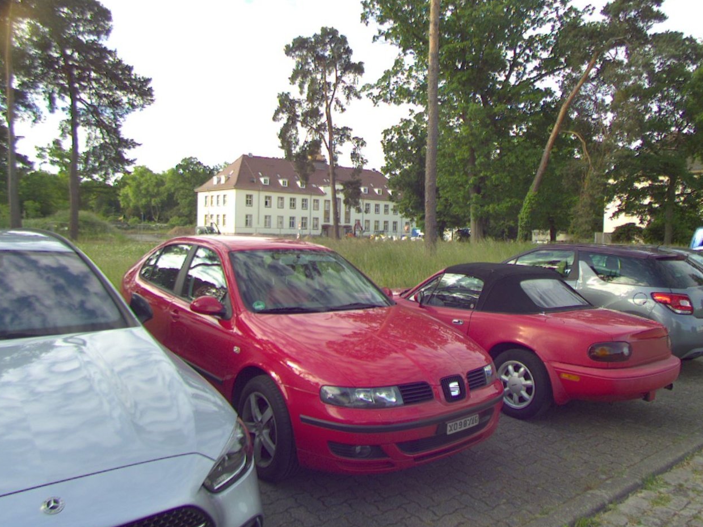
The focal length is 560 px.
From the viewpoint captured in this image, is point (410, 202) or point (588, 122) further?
point (410, 202)

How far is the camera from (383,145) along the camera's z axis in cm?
7706

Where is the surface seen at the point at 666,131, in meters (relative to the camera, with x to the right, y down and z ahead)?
(31.45, -12.70, 56.32)

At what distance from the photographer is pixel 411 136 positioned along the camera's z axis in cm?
7571

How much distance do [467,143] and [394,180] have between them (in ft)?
85.0

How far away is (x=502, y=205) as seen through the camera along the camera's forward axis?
45576 millimetres

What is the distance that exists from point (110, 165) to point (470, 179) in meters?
28.3

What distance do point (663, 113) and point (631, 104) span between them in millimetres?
14234

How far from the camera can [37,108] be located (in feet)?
140

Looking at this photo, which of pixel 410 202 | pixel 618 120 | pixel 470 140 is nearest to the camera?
pixel 618 120

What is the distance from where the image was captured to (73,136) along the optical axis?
137 ft

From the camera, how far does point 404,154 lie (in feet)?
235

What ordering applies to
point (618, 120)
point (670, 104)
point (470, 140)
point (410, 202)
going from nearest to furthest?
point (618, 120)
point (470, 140)
point (670, 104)
point (410, 202)

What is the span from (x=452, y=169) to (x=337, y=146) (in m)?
14.9

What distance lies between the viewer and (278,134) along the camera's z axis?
54427 millimetres

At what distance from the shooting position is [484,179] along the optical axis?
4754cm

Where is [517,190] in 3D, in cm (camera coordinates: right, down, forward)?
(1345, -573, 4562)

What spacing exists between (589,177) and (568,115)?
5.17m

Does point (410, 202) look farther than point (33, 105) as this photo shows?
Yes

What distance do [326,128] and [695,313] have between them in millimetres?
53881

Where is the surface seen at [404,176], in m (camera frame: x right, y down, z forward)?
(6.93, -11.17, 74.13)

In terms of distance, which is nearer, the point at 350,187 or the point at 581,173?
the point at 581,173

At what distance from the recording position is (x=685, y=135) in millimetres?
52369
